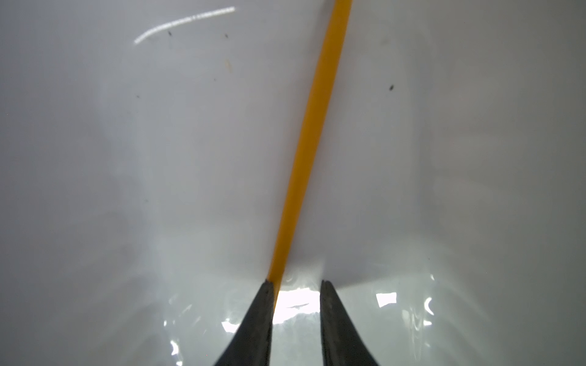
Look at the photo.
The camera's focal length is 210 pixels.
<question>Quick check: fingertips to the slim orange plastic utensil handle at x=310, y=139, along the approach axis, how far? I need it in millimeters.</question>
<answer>Around 21 mm.</answer>
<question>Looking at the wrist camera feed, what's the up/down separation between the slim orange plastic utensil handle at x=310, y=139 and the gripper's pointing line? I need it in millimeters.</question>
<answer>62 mm up.</answer>
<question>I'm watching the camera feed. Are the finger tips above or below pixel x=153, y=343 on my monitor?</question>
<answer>Above.</answer>
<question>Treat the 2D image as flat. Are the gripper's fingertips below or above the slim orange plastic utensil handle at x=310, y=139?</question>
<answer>Below.</answer>
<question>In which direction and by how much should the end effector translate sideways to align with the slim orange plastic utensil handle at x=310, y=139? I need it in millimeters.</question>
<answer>7 mm right.</answer>
